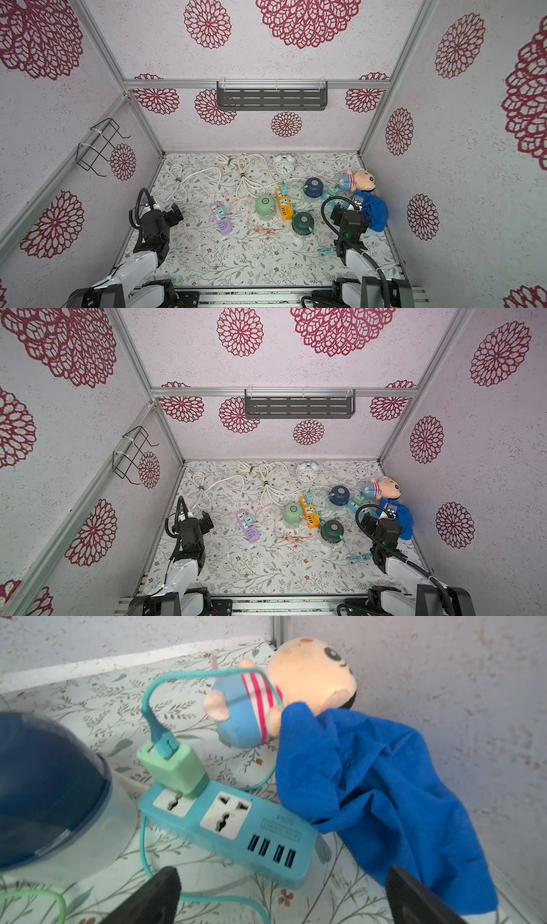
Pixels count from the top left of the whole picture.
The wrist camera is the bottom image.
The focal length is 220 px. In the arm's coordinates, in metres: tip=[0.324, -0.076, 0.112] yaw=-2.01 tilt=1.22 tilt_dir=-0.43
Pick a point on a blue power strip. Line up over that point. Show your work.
Blue power strip: pixel (231, 832)
Going straight down, the gripper lands at: (287, 921)
Error right in the picture ≈ -0.045 m
Error up in the picture ≈ 0.052 m
Picture right, in the arm's axes = (cos(yaw), sin(yaw)) = (cos(-2.01), sin(-2.01)) = (-0.425, -0.905)
Picture up, in the arm's axes = (-sin(yaw), cos(yaw)) = (0.905, -0.425)
Move = error right * picture right + error up * picture up = -0.045 * (-0.425, -0.905) + 0.052 * (0.905, -0.425) = (0.066, 0.019) m
Goal = tip + move = (0.324, -0.076) + (0.066, 0.019) = (0.390, -0.057) m
Length of the move = sqrt(0.066^2 + 0.019^2) = 0.069 m
Already lined up (within 0.02 m)? 0.069 >= 0.02, so no
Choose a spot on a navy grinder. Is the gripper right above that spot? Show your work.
Navy grinder: pixel (32, 785)
Going straight down, the gripper lands at: (287, 921)
Error right in the picture ≈ -0.145 m
Error up in the picture ≈ 0.043 m
Picture right, in the arm's axes = (cos(yaw), sin(yaw)) = (cos(-2.01), sin(-2.01)) = (-0.425, -0.905)
Picture up, in the arm's axes = (-sin(yaw), cos(yaw)) = (0.905, -0.425)
Move = error right * picture right + error up * picture up = -0.145 * (-0.425, -0.905) + 0.043 * (0.905, -0.425) = (0.101, 0.113) m
Goal = tip + move = (0.324, -0.076) + (0.101, 0.113) = (0.425, 0.037) m
Length of the move = sqrt(0.101^2 + 0.113^2) = 0.152 m
Lined up (within 0.02 m)? 0.152 >= 0.02, so no
